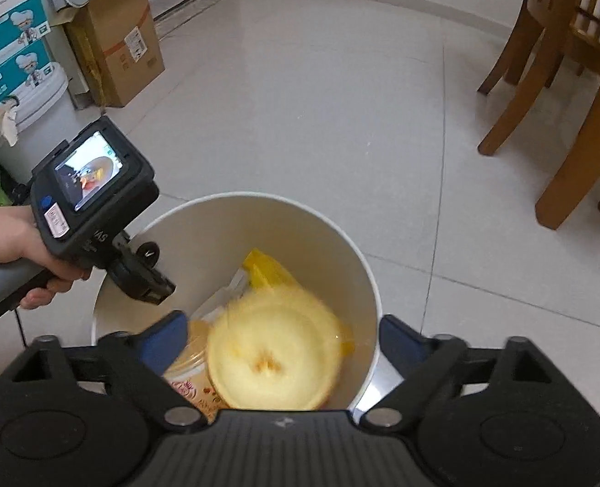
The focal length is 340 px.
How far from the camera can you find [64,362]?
0.07m

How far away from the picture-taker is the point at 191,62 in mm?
995

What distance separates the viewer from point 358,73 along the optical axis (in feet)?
3.11

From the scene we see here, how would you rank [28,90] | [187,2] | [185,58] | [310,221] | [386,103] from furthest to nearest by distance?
[187,2]
[185,58]
[386,103]
[28,90]
[310,221]

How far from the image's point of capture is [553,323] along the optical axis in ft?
1.70

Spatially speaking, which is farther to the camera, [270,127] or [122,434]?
[270,127]

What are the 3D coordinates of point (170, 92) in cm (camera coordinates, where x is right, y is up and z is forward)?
(-38.7, 46.0, 89.6)

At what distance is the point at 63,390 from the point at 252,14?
1.61 meters

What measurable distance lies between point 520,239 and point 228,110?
782 mm

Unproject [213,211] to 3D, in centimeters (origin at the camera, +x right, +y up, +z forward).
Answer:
(-9.2, 3.5, 35.1)

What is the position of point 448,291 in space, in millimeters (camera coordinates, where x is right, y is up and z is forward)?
(269, -86, 564)

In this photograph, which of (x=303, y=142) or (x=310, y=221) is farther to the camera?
(x=303, y=142)

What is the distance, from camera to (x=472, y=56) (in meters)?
1.11

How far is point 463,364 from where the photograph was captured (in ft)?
0.27

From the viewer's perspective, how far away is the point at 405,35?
115.7 centimetres

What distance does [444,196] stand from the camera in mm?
685

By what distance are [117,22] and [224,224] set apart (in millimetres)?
801

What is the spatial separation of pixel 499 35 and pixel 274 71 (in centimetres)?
131.9

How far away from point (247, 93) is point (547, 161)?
2.962ft

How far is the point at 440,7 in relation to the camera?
130.7cm

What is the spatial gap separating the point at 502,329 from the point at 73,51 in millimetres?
1258

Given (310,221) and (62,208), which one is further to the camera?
(310,221)

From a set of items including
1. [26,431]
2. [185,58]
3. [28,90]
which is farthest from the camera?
[185,58]
